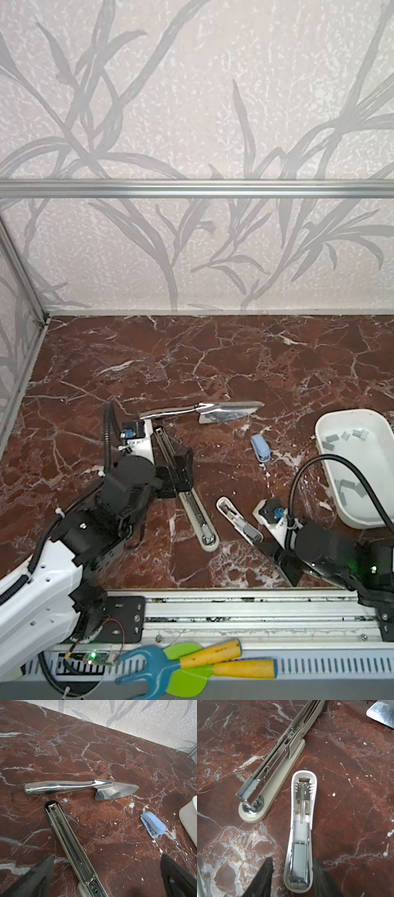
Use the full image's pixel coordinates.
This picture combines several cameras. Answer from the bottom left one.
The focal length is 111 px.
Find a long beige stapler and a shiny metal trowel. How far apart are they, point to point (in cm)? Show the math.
Long beige stapler: pixel (67, 836), depth ≈ 18.6 cm
Shiny metal trowel: pixel (79, 787), depth ≈ 24.5 cm
Difference in the image plane ≈ 8.3 cm
Depth difference = 24.5 − 18.6 = 5.9 cm
Straight-line distance = √(difference in the image plane² + depth difference²) = √(8.3² + 5.9²) = 10.2 cm
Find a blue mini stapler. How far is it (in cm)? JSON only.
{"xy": [153, 824], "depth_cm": 26.2}
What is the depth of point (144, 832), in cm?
27.8
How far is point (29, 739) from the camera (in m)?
0.295
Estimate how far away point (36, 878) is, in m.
0.074
